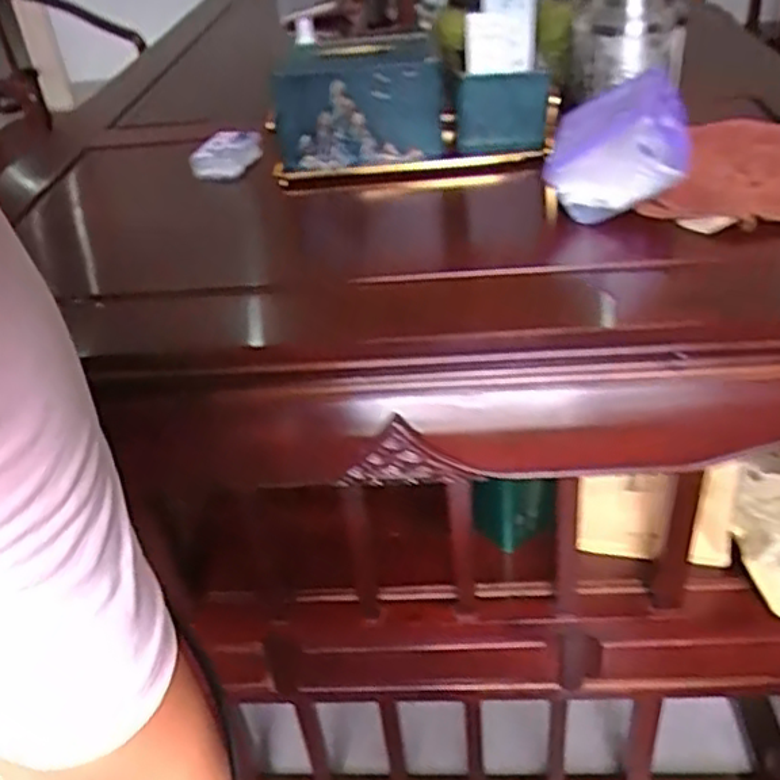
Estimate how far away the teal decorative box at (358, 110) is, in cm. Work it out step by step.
Endpoints: (272, 101), (442, 101)
Actual size ~ 17.3 cm
Size in pixels = 442 - 272 = 170 px
Focal length ~ 810 px
Distance = focal length * actual size / size in pixels = 810 * 17.3 / 170 = 82.4 cm
